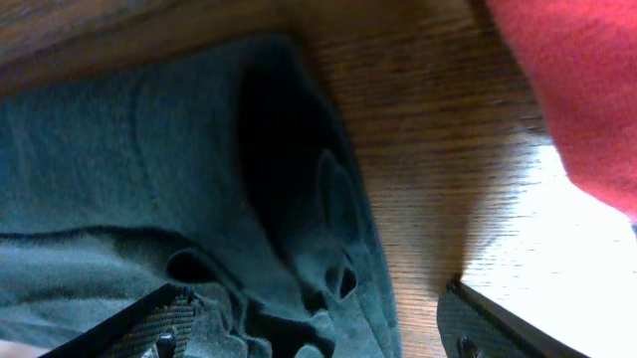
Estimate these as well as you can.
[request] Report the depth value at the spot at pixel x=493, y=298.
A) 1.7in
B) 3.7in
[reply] B) 3.7in
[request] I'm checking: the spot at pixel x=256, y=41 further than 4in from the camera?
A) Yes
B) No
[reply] B) No
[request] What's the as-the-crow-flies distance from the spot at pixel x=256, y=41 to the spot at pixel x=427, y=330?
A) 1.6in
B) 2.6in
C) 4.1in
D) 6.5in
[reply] C) 4.1in
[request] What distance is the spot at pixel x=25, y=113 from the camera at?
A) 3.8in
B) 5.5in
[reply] A) 3.8in
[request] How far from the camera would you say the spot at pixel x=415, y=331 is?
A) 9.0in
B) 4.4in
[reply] B) 4.4in
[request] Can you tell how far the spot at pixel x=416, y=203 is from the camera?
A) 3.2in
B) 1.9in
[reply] A) 3.2in
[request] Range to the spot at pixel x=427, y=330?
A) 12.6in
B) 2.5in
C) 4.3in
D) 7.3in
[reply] C) 4.3in
